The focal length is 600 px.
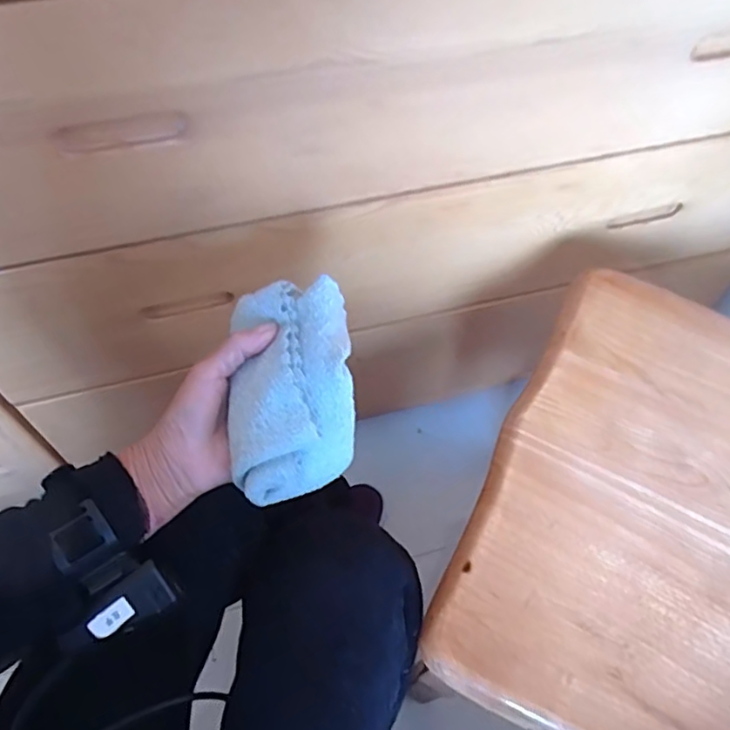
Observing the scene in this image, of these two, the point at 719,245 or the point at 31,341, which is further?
the point at 719,245

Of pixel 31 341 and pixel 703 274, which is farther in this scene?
pixel 703 274

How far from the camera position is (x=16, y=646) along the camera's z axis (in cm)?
33.5

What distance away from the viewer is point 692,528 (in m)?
0.46

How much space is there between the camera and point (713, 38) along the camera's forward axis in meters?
0.51

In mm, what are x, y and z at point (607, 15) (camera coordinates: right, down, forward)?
(187, -270, 469)

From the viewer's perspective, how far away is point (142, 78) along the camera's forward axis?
40.1 cm

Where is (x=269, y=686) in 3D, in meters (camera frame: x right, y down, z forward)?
(-0.065, 0.218, 0.400)

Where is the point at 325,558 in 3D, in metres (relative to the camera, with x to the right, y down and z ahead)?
(-0.028, 0.135, 0.413)

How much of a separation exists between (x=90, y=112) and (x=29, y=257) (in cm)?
14.8

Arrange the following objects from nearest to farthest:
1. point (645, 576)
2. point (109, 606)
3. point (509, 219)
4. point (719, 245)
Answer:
point (109, 606) < point (645, 576) < point (509, 219) < point (719, 245)

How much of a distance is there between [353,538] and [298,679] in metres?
0.10

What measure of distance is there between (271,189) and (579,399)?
1.043 feet

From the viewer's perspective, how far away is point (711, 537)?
45.5 cm

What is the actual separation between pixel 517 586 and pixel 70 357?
1.567 ft

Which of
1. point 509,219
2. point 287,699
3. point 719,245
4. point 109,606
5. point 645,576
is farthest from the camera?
point 719,245

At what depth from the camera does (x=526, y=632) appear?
41.5cm

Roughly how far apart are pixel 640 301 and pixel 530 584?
1.008 feet

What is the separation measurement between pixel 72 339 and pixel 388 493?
19.23 inches

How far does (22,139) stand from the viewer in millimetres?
410

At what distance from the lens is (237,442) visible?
0.37 meters

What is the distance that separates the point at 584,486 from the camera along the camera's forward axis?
1.554ft

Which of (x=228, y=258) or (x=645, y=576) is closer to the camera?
(x=645, y=576)
